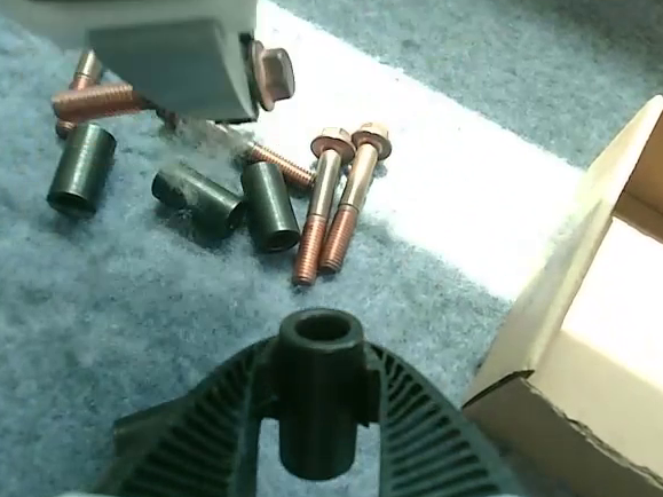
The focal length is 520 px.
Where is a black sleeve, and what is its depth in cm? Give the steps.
Position in the image: (317, 392)
Edges: (313, 308), (331, 478)
Apparent span = √((331 - 313)² + (478 - 308)²) = 171 px
Real span ≈ 3.9 cm
Distance from the camera = focal length · real span / apparent span = 520 · 3.9 / 171 = 11.9 cm
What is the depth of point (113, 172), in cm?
21.5
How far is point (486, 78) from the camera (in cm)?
28.9
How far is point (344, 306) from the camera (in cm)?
20.4
